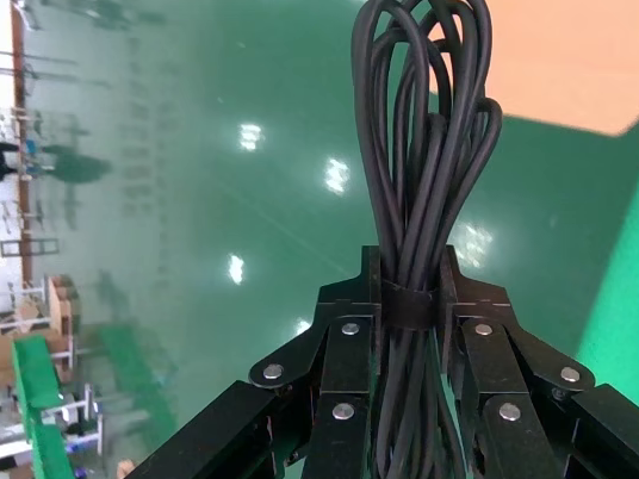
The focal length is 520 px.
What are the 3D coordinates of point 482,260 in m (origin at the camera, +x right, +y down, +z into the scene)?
(0.165, 0.021, 0.510)

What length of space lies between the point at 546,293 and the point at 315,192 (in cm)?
38.5

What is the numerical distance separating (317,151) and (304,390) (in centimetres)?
64.8

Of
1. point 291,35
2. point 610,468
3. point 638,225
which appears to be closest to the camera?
point 610,468

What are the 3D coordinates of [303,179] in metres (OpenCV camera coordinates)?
(-0.022, -0.089, 0.777)

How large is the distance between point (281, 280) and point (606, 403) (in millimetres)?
772

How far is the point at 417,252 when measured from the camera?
0.473 ft

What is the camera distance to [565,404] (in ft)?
0.321

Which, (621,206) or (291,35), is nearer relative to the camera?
(621,206)

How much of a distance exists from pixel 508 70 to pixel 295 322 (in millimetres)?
521

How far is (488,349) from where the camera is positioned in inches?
4.34

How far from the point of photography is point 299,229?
2.620 ft

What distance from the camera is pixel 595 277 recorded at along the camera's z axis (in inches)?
16.29

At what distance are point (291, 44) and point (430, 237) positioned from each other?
691 mm

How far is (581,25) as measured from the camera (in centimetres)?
39.3

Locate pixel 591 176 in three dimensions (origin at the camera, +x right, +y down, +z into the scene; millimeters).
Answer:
(226, -52, 409)

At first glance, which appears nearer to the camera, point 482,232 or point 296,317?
point 482,232

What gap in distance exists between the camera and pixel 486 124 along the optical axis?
0.464 ft

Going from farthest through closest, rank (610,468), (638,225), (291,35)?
(291,35), (638,225), (610,468)

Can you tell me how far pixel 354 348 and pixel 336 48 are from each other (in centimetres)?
63.0

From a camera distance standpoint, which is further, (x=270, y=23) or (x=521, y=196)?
(x=270, y=23)

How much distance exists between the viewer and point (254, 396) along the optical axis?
0.103 metres

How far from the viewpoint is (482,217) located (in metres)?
0.506
